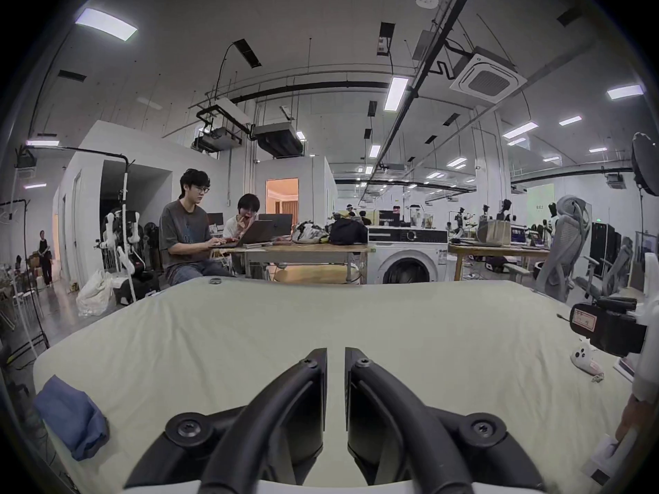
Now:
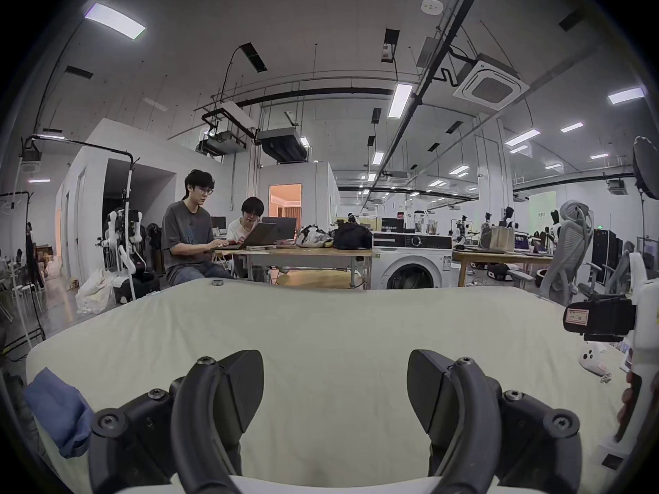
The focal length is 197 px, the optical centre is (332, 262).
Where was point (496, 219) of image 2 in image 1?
[493, 211]
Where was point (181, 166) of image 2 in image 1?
[177, 164]
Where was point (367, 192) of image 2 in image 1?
[364, 184]
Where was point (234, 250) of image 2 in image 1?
[231, 248]
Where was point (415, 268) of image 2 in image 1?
[411, 261]
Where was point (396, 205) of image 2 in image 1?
[393, 197]
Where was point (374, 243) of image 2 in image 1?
[369, 237]
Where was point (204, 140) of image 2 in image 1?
[199, 137]
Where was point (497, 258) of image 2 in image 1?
[493, 252]
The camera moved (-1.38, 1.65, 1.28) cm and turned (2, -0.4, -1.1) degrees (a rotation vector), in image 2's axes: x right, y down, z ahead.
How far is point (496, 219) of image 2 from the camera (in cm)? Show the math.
In image 1: (493, 211)
Lens distortion: too large to triangulate
Depth by eye ≈ 468.7 cm
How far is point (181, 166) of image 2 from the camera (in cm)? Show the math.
In image 1: (177, 164)
Lens distortion: too large to triangulate
Depth by eye ≈ 349.3 cm
